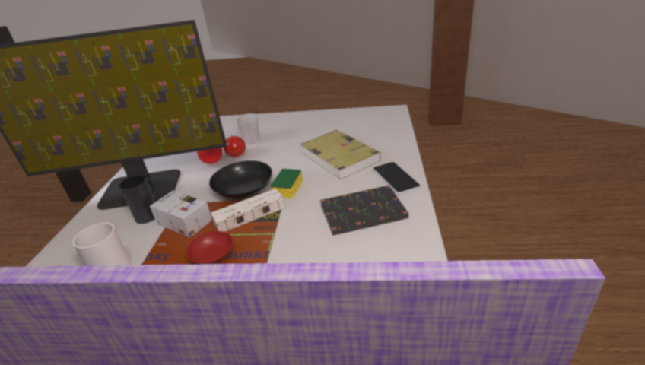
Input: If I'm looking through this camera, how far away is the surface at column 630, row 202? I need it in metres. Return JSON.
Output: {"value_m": 2.032}
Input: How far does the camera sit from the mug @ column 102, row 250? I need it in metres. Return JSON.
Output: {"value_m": 0.831}
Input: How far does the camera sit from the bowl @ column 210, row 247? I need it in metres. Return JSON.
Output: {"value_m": 0.935}
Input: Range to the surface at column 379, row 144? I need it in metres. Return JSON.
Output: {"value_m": 1.298}
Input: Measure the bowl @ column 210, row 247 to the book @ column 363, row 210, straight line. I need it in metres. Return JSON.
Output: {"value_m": 0.383}
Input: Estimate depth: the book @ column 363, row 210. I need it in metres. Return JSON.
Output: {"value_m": 0.979}
